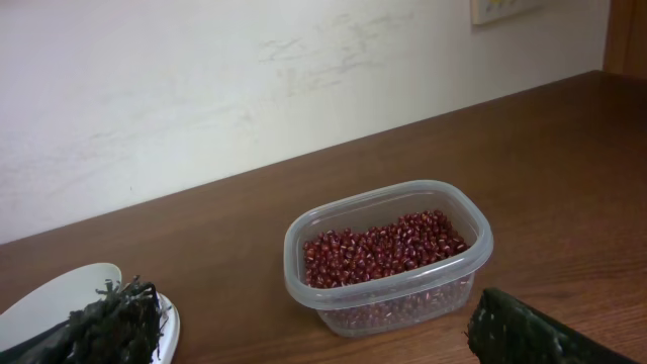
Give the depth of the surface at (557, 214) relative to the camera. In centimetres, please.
33.1
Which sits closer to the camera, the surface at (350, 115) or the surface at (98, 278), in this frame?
surface at (98, 278)
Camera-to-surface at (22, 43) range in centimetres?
50.9
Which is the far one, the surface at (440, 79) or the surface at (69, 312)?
surface at (440, 79)
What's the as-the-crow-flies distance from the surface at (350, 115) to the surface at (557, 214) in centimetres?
37.0
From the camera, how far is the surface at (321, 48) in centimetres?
55.3
